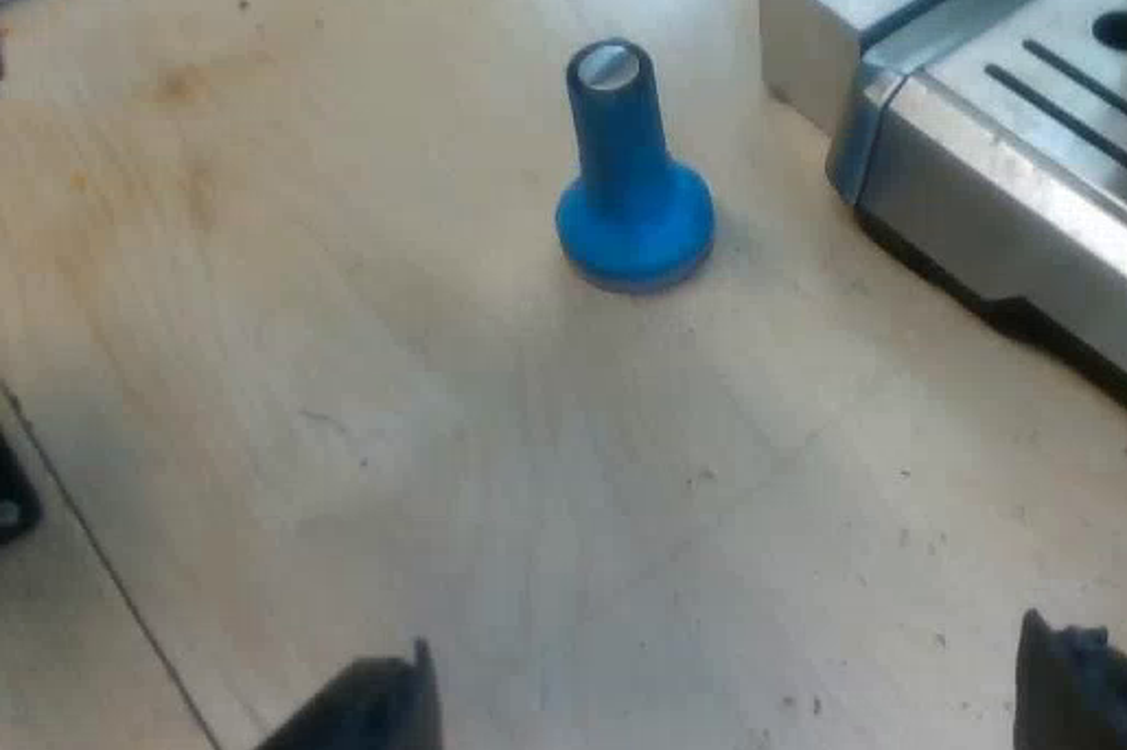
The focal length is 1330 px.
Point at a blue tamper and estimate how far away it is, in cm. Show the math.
Pixel: (631, 178)
Endpoints: (635, 44), (635, 289)
Size in pixels = 289 - 44 = 245 px
Actual size ≈ 7.5 cm
Depth = focal length · actual size / size in pixels = 1330 · 7.5 / 245 = 40.7 cm
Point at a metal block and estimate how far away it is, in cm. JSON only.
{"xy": [876, 9], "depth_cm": 42.0}
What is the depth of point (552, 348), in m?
0.42
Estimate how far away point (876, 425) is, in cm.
39.0
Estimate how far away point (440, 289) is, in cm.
43.5
